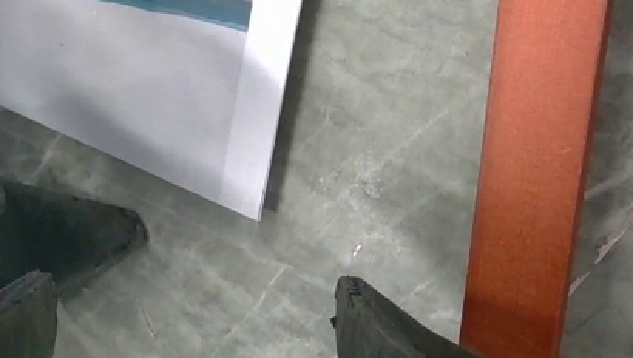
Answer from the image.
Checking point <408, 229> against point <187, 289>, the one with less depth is point <408, 229>.
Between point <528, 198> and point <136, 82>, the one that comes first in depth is point <528, 198>.
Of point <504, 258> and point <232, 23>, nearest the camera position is point <504, 258>.
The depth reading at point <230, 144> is 0.211 m.
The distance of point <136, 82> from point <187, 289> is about 0.075 m.
